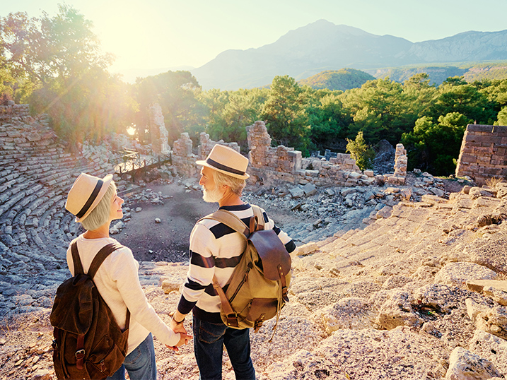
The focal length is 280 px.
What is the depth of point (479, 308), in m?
2.643
